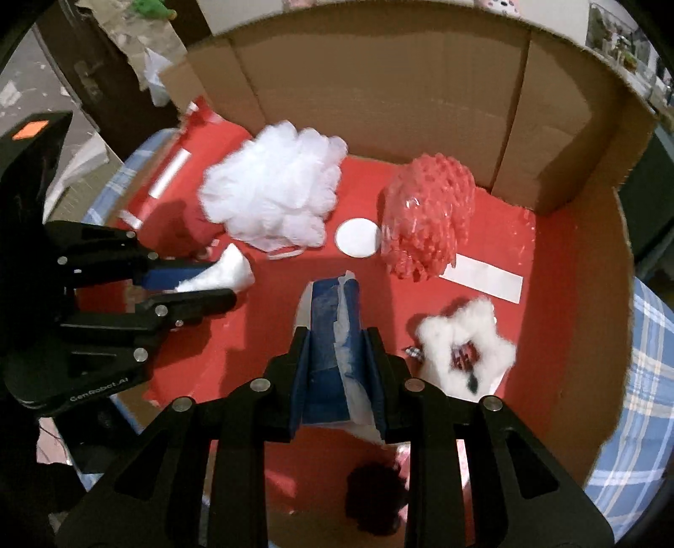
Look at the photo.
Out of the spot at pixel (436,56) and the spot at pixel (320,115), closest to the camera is the spot at pixel (436,56).
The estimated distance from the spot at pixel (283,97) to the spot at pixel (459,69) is 14.3 cm.
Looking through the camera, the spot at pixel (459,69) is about 10.4 cm away.
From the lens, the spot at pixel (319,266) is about 17.4 cm away.
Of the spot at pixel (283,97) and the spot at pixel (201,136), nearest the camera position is the spot at pixel (283,97).
